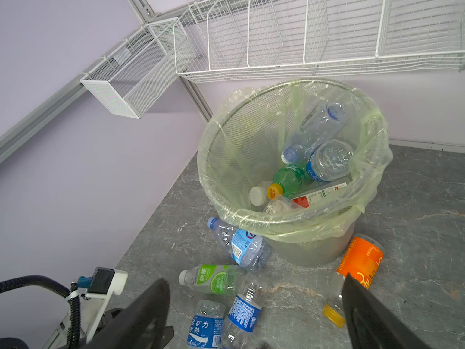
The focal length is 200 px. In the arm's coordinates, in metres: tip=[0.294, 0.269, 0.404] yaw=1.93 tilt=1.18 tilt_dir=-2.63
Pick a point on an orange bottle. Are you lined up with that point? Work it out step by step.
Orange bottle: pixel (365, 253)
Where the gripper would land if lowered vertically: (325, 335)
Error right in the picture ≈ 0.101 m
Error up in the picture ≈ 0.110 m
Picture right, in the arm's axes = (cos(yaw), sin(yaw)) = (cos(1.93), sin(1.93)) = (-0.352, 0.936)
Picture up, in the arm's axes = (-sin(yaw), cos(yaw)) = (-0.936, -0.352)
Move = error right × picture right + error up × picture up = 0.101 × (-0.352, 0.936) + 0.110 × (-0.936, -0.352) = (-0.139, 0.056) m
Target = tip + move = (0.294, 0.269) + (-0.139, 0.056) = (0.155, 0.325) m
Distance to move = √((-0.139)² + 0.056²) = 0.150 m
Lined up (within 0.02 m)? 0.150 ≥ 0.02, so no
